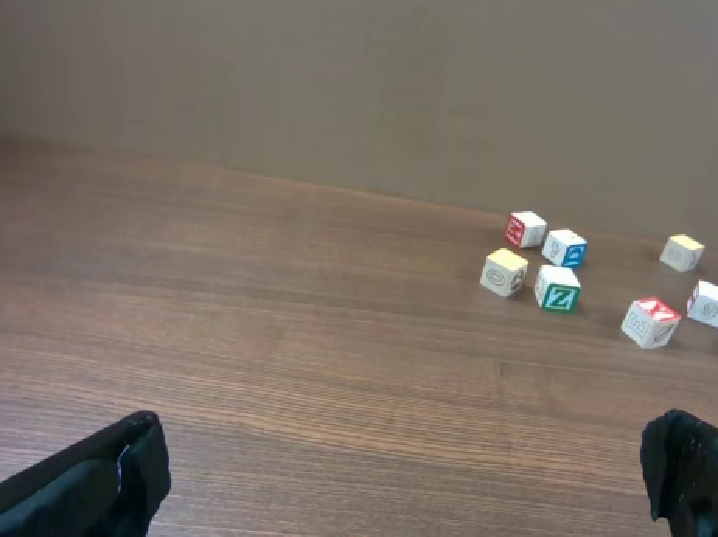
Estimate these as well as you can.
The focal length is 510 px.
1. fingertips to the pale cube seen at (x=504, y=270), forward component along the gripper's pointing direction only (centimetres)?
33.8 centimetres
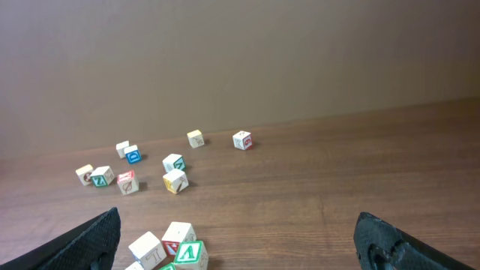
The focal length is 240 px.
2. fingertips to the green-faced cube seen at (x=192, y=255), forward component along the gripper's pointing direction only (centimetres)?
12.1 centimetres
